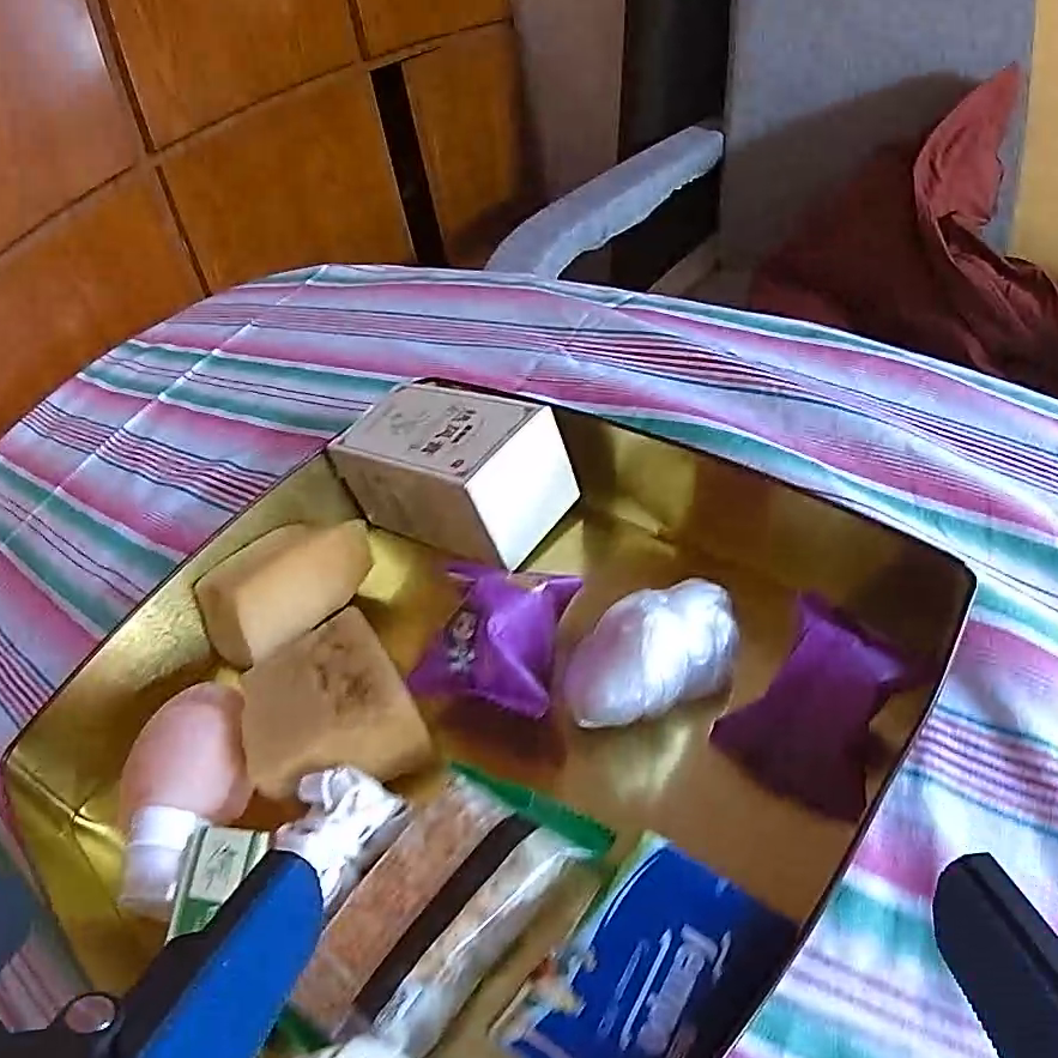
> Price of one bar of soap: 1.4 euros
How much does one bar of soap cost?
1.4 euros
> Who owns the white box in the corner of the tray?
The photo doesn't show who owns the white box, so I can't tell.
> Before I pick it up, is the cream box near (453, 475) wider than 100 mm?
No
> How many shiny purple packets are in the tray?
Two purple packets
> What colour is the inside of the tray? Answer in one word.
Gold
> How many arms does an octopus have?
An octopus has eight arms.
